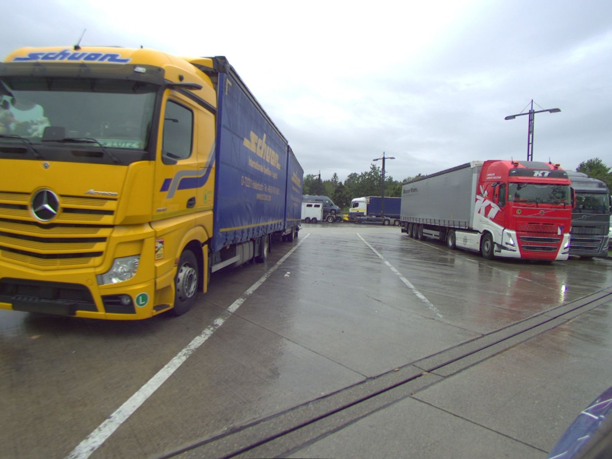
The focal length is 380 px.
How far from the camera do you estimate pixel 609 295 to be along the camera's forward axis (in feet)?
28.6

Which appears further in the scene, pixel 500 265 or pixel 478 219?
pixel 478 219

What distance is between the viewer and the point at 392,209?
58.8 metres

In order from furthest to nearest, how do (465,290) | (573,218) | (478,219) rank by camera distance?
(478,219) → (573,218) → (465,290)

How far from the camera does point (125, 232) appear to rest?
4.22 metres

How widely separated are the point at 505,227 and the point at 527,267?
1538mm

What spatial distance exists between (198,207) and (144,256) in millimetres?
1488

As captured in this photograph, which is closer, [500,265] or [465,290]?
[465,290]

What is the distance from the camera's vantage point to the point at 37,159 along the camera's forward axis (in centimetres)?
424

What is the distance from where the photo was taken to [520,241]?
14.1 metres

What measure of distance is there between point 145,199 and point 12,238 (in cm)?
168

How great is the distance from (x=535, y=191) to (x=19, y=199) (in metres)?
15.6

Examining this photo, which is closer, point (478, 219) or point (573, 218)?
point (573, 218)

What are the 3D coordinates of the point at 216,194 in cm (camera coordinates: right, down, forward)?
(-153, -58, 643)

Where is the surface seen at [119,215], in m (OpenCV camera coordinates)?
(-2.11, -0.15, 4.21)

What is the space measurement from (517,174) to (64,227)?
1447 cm

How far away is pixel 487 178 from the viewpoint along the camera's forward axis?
16.1 meters

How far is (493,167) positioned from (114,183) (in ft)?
49.6

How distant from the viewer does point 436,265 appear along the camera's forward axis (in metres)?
12.4

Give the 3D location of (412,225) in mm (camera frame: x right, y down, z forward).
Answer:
(7567, -304, 27481)

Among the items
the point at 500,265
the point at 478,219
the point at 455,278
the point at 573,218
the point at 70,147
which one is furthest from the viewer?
the point at 478,219

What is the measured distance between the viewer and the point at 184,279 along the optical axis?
5.37m

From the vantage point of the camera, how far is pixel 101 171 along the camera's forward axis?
4180 mm
